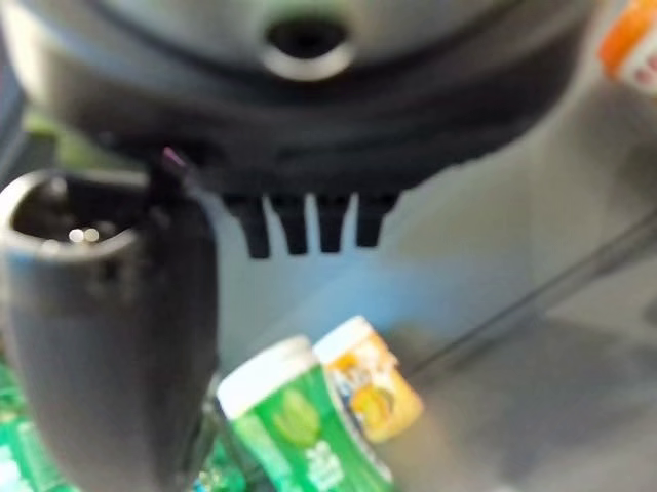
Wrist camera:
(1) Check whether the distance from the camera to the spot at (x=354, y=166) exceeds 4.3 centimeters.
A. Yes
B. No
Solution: A. Yes
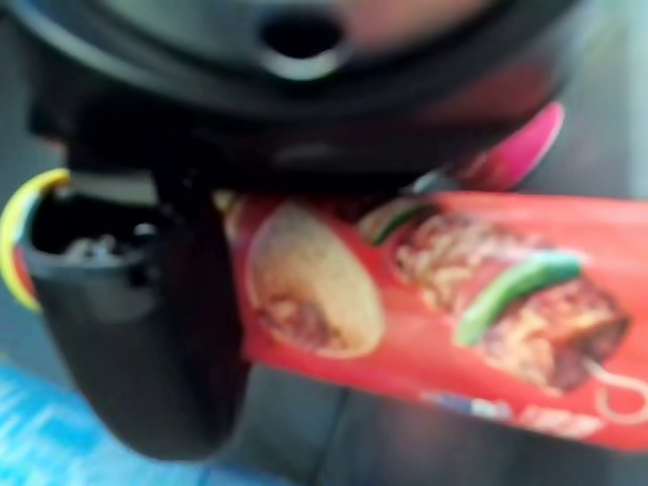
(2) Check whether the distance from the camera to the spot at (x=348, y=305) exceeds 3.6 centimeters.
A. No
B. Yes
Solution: B. Yes
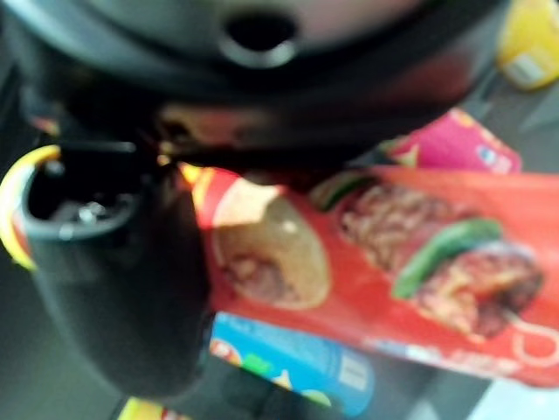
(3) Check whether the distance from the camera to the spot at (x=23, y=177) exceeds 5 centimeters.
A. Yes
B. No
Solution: A. Yes
